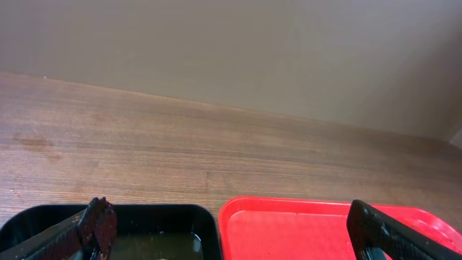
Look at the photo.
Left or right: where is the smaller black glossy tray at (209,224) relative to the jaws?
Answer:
left
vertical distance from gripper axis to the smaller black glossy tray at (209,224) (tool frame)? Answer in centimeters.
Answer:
13.5 cm down
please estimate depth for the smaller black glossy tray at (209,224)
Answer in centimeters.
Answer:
approx. 25.8 cm
